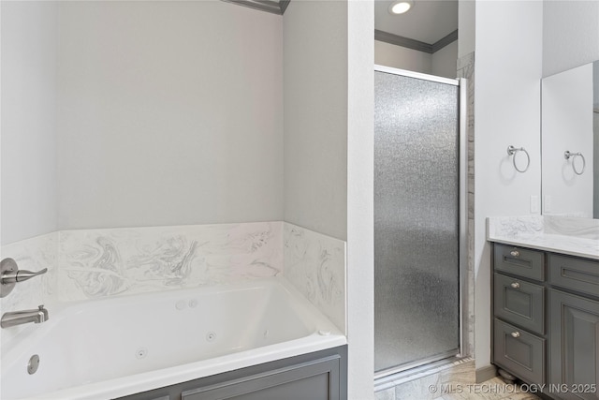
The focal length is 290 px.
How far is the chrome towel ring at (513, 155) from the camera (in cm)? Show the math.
Edges: (511, 145), (523, 173)
True span: about 22.1 cm
Span in the image = sqrt((523 - 511)^2 + (173 - 145)^2) = 30 px
Distance = focal length * true span / span in the image = 290 * 22.1 / 30 = 213.6 cm
